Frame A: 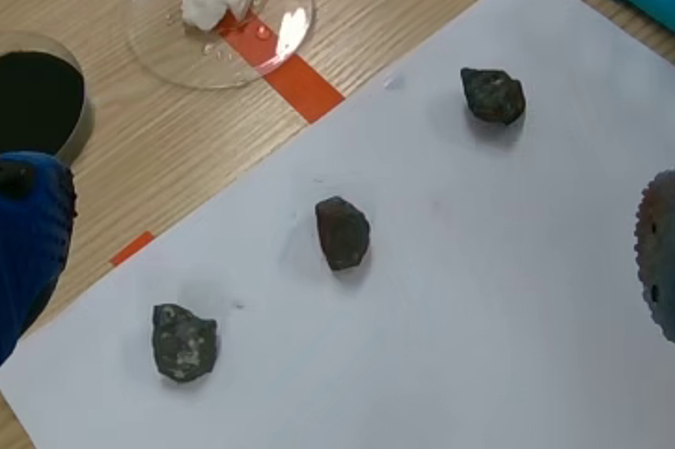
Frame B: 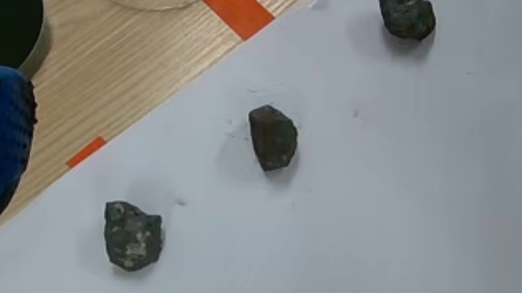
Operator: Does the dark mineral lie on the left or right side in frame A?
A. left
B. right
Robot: B
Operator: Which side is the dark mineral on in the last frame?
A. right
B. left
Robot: A
